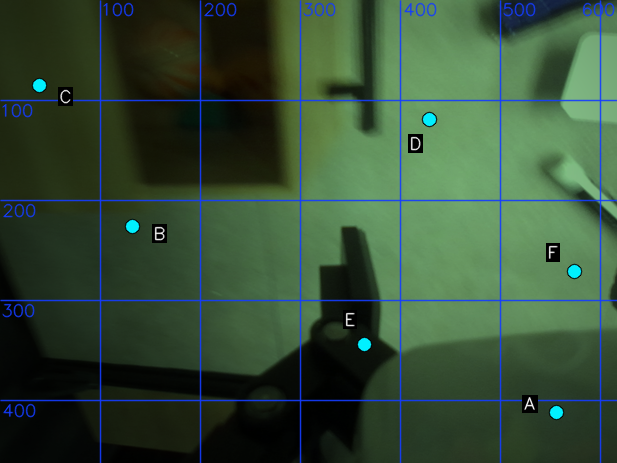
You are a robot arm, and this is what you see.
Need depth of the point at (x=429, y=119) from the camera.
Roughly 35.4 cm
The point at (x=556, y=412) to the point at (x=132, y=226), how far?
Roughly 46.8 cm
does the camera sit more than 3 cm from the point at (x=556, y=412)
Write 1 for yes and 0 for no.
1
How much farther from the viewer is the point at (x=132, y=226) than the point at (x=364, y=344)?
Roughly 37.9 cm
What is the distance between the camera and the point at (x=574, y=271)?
Roughly 37.4 cm
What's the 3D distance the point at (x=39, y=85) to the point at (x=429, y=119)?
Roughly 25.7 cm
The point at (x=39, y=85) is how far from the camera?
Roughly 24.4 cm
